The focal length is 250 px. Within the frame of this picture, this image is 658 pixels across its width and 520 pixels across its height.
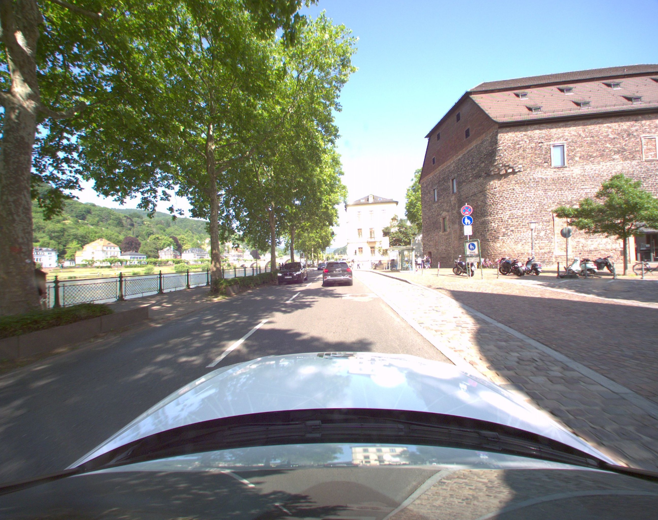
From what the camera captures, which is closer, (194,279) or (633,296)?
(633,296)

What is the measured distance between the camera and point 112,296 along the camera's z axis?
35.2 feet

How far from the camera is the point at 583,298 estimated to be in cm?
744

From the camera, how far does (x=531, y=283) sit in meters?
11.3

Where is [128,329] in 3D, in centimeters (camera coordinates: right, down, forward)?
(-547, 185, 655)

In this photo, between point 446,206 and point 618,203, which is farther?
point 446,206

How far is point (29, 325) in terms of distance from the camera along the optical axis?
185 inches

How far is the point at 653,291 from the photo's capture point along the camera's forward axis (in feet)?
27.8

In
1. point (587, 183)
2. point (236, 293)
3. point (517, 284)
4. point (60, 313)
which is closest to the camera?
point (60, 313)

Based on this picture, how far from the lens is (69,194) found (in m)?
9.21

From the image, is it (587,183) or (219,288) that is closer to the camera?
(219,288)

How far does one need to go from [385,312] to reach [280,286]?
11.8 meters

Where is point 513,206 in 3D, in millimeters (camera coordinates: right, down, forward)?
(17770, -5054, 24374)

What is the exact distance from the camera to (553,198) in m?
23.6

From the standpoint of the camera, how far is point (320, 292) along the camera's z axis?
11865 mm

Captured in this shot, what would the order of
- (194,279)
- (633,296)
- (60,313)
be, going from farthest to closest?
(194,279)
(633,296)
(60,313)

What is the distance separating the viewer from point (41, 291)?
18.1 ft

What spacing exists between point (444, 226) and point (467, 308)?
3083 centimetres

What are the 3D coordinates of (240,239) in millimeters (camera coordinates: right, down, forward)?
(-10857, -2159, 28556)

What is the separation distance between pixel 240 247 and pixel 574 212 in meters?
28.7

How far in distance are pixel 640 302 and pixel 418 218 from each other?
2206 inches

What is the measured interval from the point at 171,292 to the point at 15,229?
406 inches

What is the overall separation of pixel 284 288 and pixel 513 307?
38.0 feet
